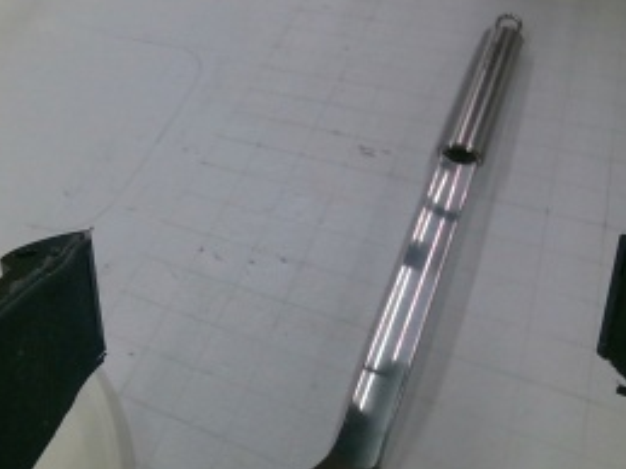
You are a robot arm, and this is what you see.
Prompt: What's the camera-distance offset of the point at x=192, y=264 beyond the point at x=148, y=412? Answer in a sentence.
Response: It's 3.6 cm farther away.

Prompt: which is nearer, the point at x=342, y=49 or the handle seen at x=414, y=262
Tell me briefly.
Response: Should be the handle seen at x=414, y=262.

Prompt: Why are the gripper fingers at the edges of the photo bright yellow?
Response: They are black, not yellow.

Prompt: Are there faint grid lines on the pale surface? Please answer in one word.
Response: Yes

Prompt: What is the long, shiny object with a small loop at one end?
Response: It appears to be a metal kitchen utensil whose far end is out of view.

